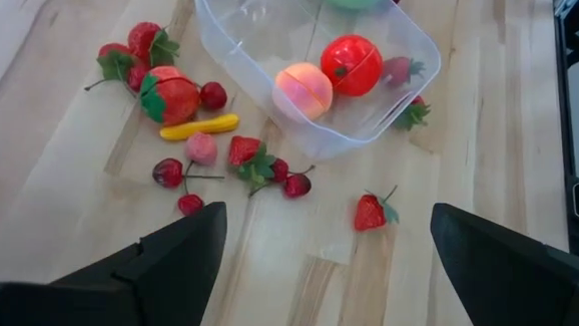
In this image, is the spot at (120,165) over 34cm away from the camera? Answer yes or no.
No.
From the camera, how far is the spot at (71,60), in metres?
About 0.277m from the camera.
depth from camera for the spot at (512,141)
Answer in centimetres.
Around 39.2cm.
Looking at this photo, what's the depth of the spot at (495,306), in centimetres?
The depth is 7.6cm.
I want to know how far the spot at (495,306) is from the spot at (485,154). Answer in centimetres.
35.3cm or so.
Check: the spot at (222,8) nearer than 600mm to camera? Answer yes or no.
Yes.
